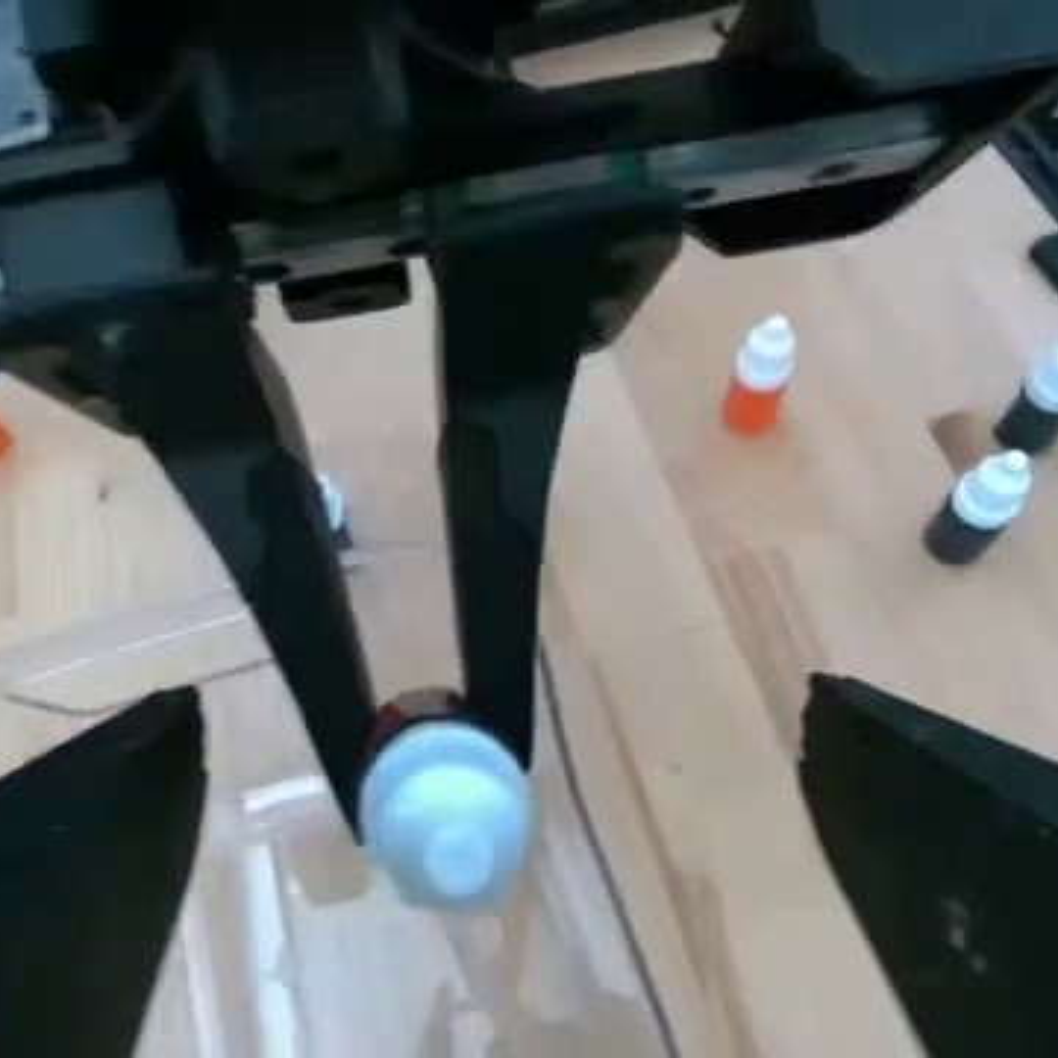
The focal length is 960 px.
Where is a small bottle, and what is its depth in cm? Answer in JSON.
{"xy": [983, 504], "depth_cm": 27.9}
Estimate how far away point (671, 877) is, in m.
0.266
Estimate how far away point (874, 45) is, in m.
0.097
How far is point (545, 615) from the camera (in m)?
0.306
